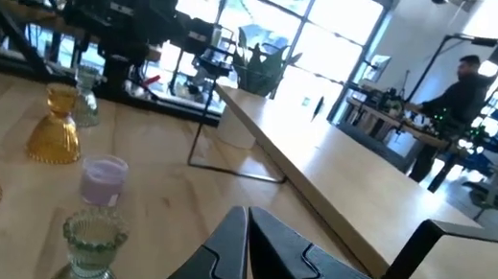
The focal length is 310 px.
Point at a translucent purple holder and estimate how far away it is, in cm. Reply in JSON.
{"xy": [105, 168], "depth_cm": 35.9}
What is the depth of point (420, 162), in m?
3.154
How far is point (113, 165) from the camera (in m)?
0.367
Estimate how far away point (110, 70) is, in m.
0.652
